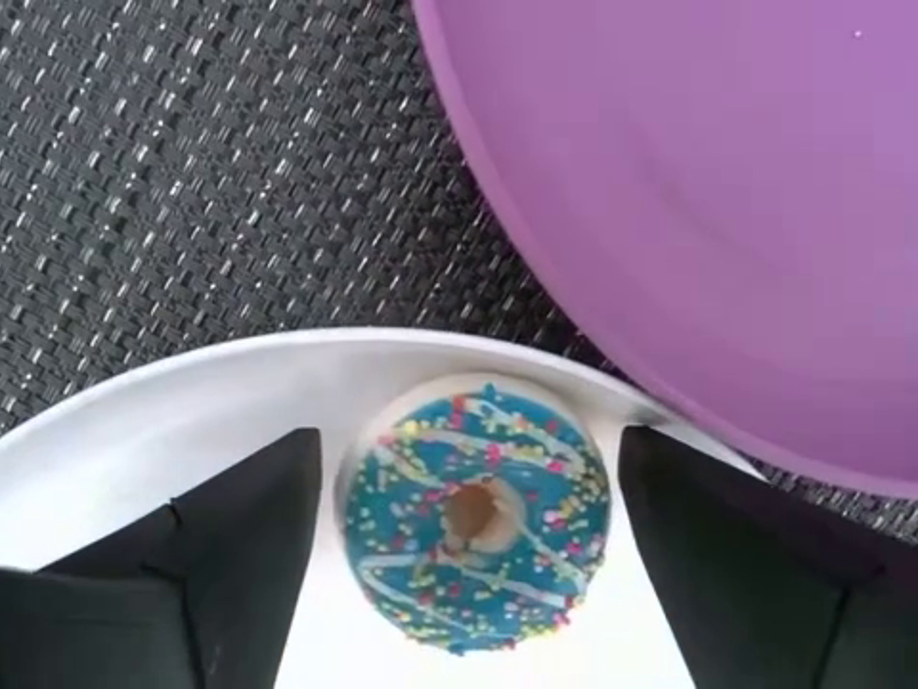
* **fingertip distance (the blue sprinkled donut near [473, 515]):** 0.01m
